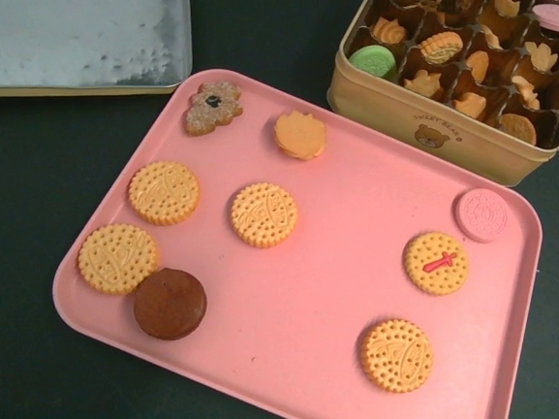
The distance from the orange cookie at (397, 351) to the pink cookie at (480, 206) is 13.5 centimeters.
The distance from the pink tray at (299, 293) to the dark brown cookie at (169, 300) is 8.5 centimeters.
The orange cookie at (397, 351) is approximately 4.9 centimeters in width.
The distance from the camera to the pink cookie at (480, 206) is 33.2 centimeters.
The estimated width of the dark brown cookie at (169, 300) is 4.3 centimeters.
Relative to the camera, the orange cookie at (397, 351) sits at a depth of 28.0 centimeters.
The width across the pink cookie at (480, 206) works out to 4.1 centimeters.
